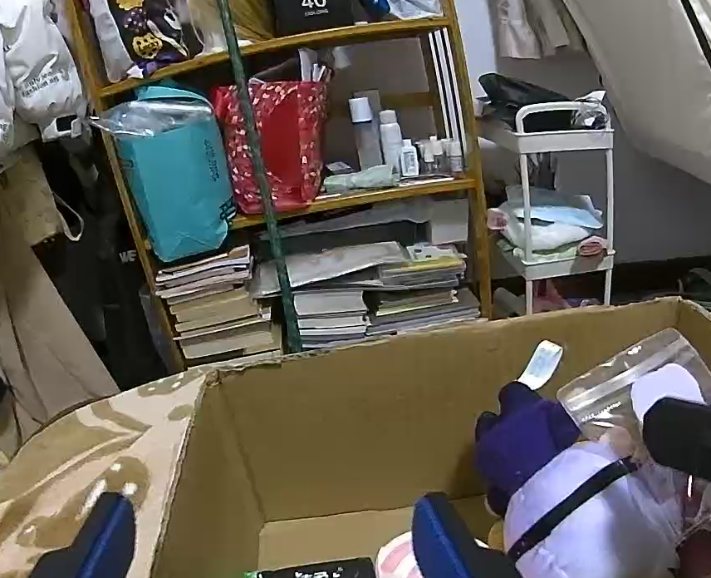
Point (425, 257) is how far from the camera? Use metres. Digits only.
1.081
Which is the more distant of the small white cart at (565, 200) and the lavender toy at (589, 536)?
small white cart
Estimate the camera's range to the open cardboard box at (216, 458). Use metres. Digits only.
0.202
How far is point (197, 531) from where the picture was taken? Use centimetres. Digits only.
16.2
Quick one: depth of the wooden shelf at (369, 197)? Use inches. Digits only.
38.5
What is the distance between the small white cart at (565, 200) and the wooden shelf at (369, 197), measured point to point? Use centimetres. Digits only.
41.1
